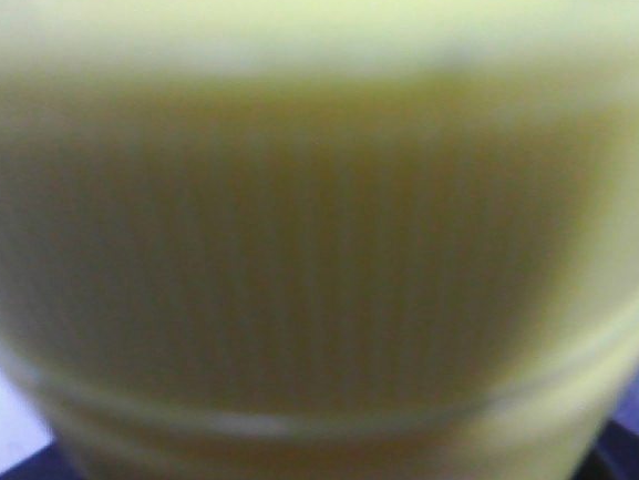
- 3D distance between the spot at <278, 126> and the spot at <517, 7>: 14.8 cm
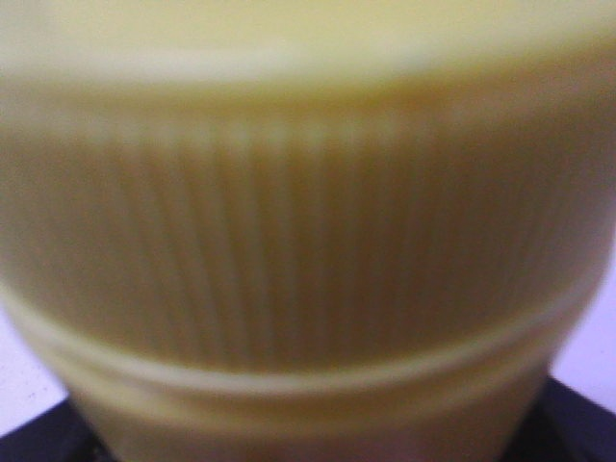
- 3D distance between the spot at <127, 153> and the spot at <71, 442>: 14.7 cm
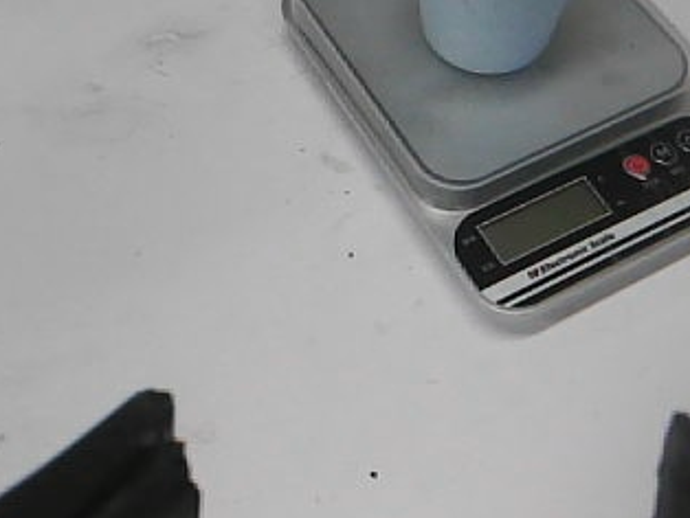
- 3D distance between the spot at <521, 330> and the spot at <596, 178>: 7.3 cm
